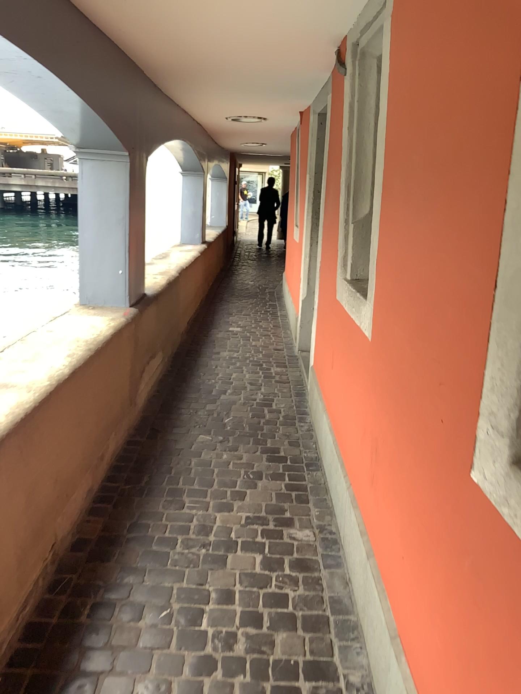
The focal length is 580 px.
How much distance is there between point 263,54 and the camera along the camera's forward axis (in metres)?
2.85

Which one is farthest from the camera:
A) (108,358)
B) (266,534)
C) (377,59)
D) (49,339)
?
(108,358)

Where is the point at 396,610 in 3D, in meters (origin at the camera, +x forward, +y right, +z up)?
(1.53, 0.36, -0.72)

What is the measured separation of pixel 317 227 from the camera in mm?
4352

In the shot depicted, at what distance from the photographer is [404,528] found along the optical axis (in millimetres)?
1465

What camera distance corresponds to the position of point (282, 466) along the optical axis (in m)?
2.93

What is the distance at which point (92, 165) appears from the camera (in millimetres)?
3158

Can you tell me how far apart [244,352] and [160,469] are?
2142 millimetres

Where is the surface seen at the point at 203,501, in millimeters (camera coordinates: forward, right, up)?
(2572, -248, -720)

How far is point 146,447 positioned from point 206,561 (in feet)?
3.33

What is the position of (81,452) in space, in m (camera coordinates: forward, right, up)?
(2.45, -0.75, -0.48)

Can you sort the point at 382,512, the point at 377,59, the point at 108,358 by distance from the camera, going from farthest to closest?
the point at 108,358 > the point at 377,59 > the point at 382,512

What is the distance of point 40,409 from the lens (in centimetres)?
195

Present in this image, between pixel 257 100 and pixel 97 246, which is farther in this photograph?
pixel 257 100

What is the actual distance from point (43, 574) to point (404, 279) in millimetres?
1586

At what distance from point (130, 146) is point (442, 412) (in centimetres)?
271

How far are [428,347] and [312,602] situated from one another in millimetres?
1126

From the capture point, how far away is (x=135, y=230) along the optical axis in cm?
357

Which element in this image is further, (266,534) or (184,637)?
(266,534)

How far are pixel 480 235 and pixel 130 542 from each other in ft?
5.94

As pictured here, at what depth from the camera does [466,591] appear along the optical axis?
3.42 ft

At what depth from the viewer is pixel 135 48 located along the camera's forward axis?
2709 millimetres

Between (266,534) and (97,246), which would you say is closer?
(266,534)
